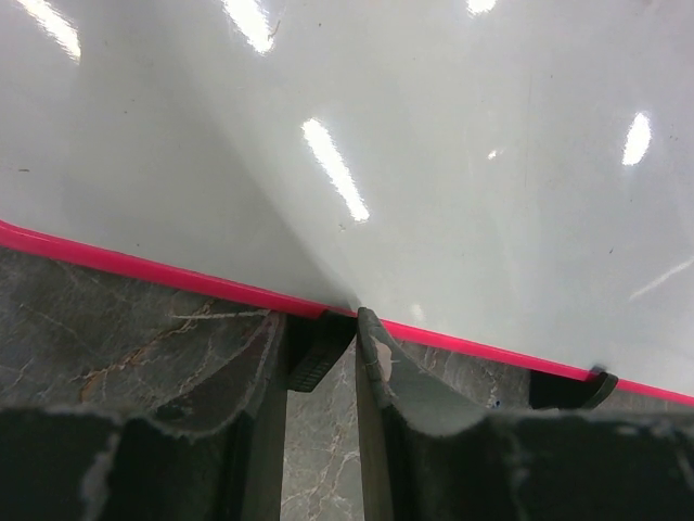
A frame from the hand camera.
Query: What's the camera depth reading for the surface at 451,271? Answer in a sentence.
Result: From the viewpoint of this photo, the surface at 451,271 is 0.176 metres away.
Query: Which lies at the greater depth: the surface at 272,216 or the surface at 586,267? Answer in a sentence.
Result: Depth comparison of the surface at 272,216 and the surface at 586,267: the farther is the surface at 586,267.
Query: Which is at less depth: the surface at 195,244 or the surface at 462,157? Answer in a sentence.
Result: Of the surface at 195,244 and the surface at 462,157, the lower depth value goes to the surface at 195,244.
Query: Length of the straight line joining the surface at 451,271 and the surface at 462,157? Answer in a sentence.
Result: The direct distance between the surface at 451,271 and the surface at 462,157 works out to 0.041 metres.
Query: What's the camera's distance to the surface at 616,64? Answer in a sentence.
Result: In camera coordinates, the surface at 616,64 has a depth of 0.188 metres.
